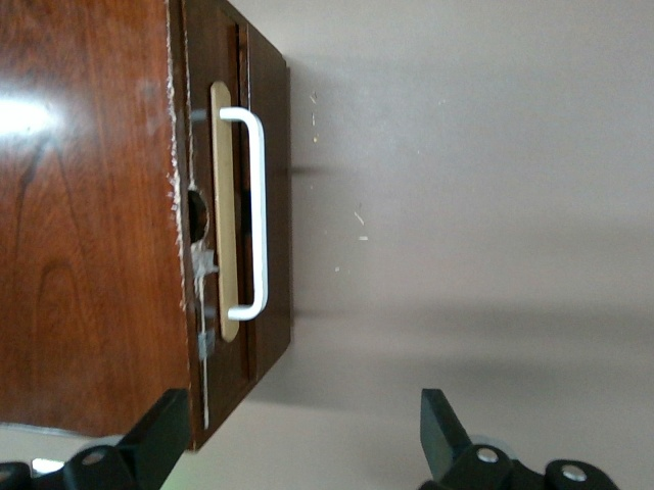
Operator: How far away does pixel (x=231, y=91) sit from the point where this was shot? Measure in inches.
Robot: Maybe 12.5 in.
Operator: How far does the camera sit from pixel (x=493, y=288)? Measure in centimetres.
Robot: Roughly 42.5 cm from the viewpoint.
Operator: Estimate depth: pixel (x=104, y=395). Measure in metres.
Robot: About 0.297 m from the camera.
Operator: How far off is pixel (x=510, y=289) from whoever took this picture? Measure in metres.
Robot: Roughly 0.421 m from the viewpoint.
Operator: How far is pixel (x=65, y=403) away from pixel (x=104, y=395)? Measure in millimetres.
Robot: Around 39 mm.
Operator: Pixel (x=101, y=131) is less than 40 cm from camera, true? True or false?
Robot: True
